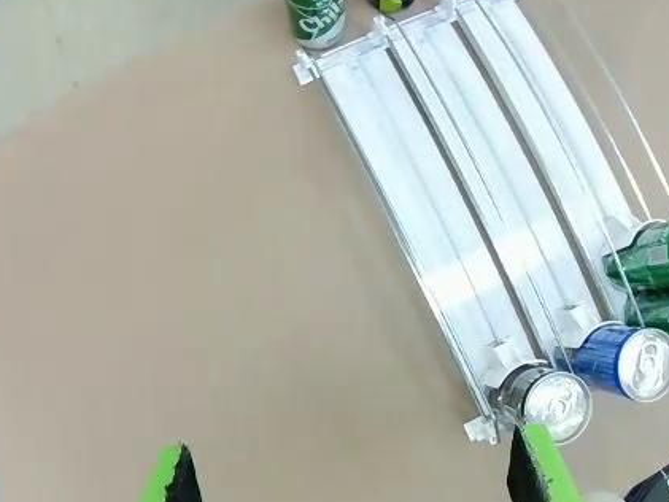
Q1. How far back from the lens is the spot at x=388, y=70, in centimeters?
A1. approx. 52 centimeters

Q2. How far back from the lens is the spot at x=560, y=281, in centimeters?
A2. approx. 50 centimeters

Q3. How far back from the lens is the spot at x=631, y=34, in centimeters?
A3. approx. 53 centimeters

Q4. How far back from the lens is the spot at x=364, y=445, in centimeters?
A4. approx. 49 centimeters

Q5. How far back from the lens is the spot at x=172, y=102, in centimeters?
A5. approx. 53 centimeters

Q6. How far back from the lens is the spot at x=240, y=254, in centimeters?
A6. approx. 51 centimeters

